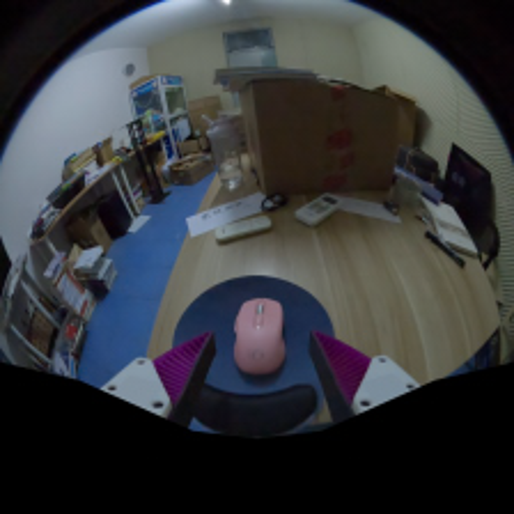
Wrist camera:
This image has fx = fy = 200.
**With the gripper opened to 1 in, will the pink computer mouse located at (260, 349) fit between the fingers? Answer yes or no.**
No

